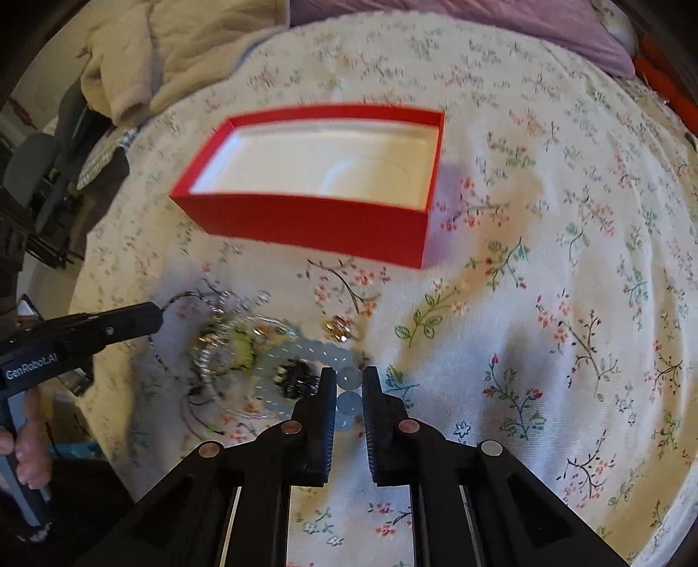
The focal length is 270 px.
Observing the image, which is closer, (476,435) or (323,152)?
(476,435)

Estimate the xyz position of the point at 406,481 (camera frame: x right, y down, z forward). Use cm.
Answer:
(1.7, 5.2, 6.6)

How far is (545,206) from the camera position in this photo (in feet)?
0.493

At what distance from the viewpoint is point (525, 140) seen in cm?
17.1

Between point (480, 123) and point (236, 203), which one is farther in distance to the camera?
point (480, 123)

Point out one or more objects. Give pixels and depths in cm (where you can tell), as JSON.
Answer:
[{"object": "open red box", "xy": [314, 218], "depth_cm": 14.1}, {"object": "pale blue bead bracelet", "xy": [306, 349]}, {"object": "floral bedspread", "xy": [545, 244], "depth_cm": 14.1}, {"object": "dark faceted charm", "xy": [295, 380], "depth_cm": 15.3}, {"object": "small gold ring", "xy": [338, 329]}]

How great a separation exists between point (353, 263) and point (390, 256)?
26 millimetres

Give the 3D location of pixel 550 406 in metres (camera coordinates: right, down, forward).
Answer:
(0.116, 0.058, 0.116)

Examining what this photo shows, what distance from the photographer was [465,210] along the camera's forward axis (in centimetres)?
17.0

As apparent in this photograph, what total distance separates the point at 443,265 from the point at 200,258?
187mm

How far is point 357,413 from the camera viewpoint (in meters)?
0.142

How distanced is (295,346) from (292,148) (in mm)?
139

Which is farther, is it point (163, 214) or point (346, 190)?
point (163, 214)

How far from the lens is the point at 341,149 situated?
15.8 cm

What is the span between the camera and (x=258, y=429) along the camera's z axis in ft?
0.491

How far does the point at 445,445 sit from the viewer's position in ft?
0.226

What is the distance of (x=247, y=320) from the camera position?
0.175 metres

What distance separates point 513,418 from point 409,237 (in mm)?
116
